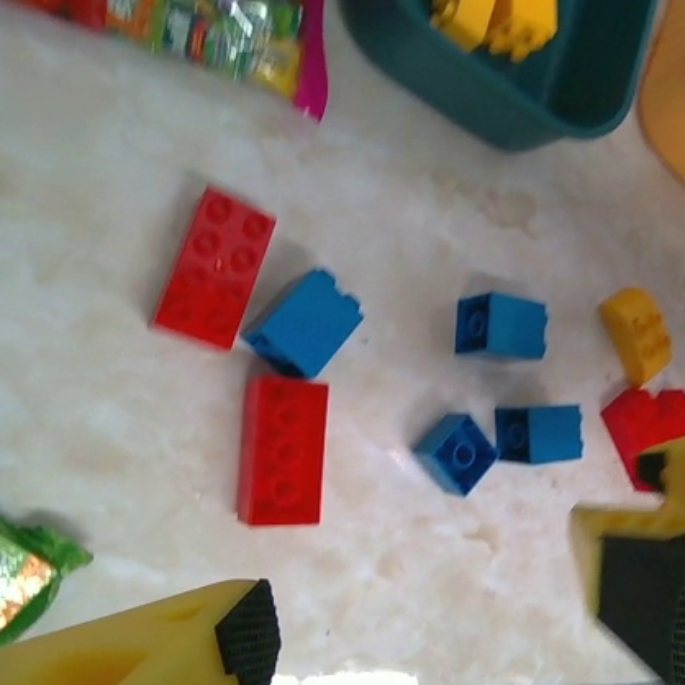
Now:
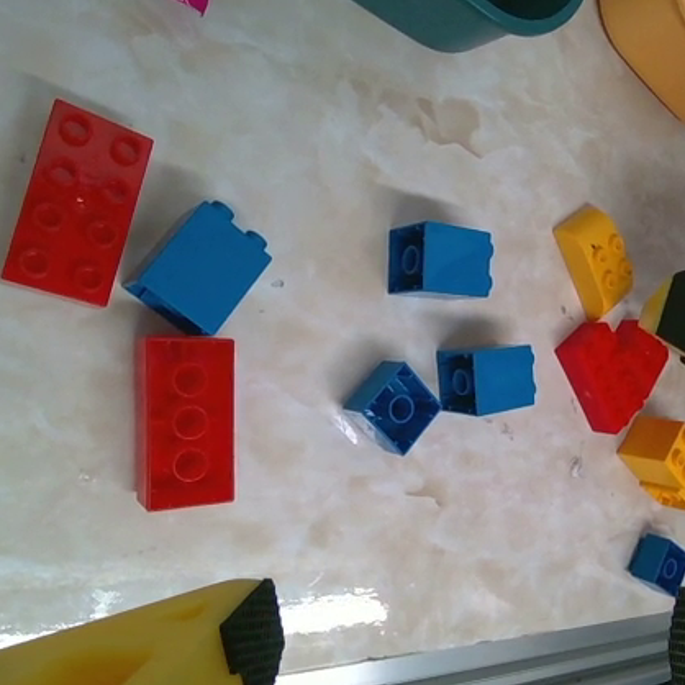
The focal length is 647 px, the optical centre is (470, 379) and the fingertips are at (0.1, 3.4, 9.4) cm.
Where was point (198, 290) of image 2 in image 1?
[304, 341]
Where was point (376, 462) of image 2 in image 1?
[437, 504]
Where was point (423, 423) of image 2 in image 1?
[482, 470]
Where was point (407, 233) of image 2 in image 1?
[473, 302]
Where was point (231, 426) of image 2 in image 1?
[321, 459]
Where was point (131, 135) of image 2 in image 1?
[260, 215]
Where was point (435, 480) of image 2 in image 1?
[489, 526]
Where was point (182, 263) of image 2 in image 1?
[294, 317]
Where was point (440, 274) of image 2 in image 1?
[501, 337]
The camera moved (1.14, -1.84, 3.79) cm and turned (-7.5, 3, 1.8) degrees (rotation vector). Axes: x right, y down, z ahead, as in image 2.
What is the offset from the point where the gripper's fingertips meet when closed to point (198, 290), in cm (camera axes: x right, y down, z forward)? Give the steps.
Match in image 1: (304, 341)
Lens distortion: small
Without the rotation = (304, 341) rotated by (7.5, -3, -1.8) degrees = (262, 260)
Disparity in x = 262 - 198 = 64 px
Pixels from centre = 262 - 470 = -208 px
Depth = (focal length * move right - pixels from centre * move ahead) / disparity = (647 * 1.14 - (-208) * 3.79) / 64 = (737.58 - (-788.32)) / 64 = 1525.9 / 64 = 23.8 cm
Right of the camera = (x - centre x) * depth / focal length = (198 - 470) * 23.8 / 647 = -10.0 cm
Down from the camera = (y - centre y) * depth / focal length = (290 - 379) * 23.8 / 647 = -3.3 cm
Offset = (right, down, depth) - fingertips = (-10.0, -3.3, 23.8) - (0.1, 3.4, 9.4) = (-10.1, -6.7, 14.4) cm
Would closing now pinch that exact spot? no
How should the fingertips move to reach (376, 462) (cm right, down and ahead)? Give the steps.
Match in image 1: (437, 504)
Lens distortion: small
Without the rotation = (437, 504) rotated by (7.5, -3, -1.8) degrees = (406, 420)
Disparity in y = 420 - 462 = -42 px
Pixels from centre = 420 - 379 = 41 px
Depth = (focal length * move down - pixels from centre * move ahead) / disparity = (647 * (-1.84) - 41 * 3.79) / (-42) = (-1190.48 - 155.39) / (-42) = -1345.87 / (-42) = 32.0 cm
Right of the camera = (x - centre x) * depth / focal length = (376 - 470) * 32.0 / 647 = -4.6 cm
Down from the camera = (y - centre y) * depth / focal length = (462 - 379) * 32.0 / 647 = 4.1 cm
Offset = (right, down, depth) - fingertips = (-4.6, 4.1, 32.0) - (0.1, 3.4, 9.4) = (-4.7, 0.7, 22.6) cm
Would closing now pinch that exact spot? no
